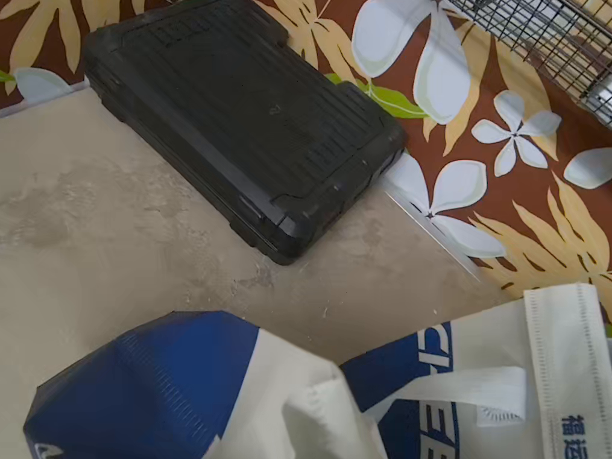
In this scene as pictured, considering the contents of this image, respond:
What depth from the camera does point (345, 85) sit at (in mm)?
602

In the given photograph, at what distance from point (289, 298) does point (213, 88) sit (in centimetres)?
25.8

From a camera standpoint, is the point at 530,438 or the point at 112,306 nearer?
the point at 530,438

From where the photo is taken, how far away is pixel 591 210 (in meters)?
0.50

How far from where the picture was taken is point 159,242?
0.46 metres

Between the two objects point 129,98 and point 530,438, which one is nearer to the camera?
point 530,438

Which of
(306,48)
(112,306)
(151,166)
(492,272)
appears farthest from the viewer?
(306,48)

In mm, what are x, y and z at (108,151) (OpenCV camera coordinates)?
(-249, -90, 506)

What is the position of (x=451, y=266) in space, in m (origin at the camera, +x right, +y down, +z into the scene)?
(0.205, 0.050, 0.584)

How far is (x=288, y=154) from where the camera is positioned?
1.613 feet

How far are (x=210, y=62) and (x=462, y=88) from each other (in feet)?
1.06

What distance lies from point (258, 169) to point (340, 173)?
102 mm

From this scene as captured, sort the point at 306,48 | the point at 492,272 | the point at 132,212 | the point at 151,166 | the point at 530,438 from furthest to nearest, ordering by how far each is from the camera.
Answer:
the point at 306,48 > the point at 492,272 > the point at 151,166 > the point at 132,212 > the point at 530,438

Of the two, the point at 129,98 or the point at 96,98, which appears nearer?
the point at 129,98

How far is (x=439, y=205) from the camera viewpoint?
63.0 cm

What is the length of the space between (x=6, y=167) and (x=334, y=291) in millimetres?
405

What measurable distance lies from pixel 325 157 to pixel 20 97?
0.42 meters

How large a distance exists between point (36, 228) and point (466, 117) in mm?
529

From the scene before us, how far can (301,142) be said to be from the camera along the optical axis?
1.669 ft

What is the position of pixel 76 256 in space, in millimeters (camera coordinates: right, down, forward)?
(-247, 28, 423)

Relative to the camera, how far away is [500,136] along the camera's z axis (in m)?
0.53

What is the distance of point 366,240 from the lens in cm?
56.0

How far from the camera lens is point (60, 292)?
1.303ft
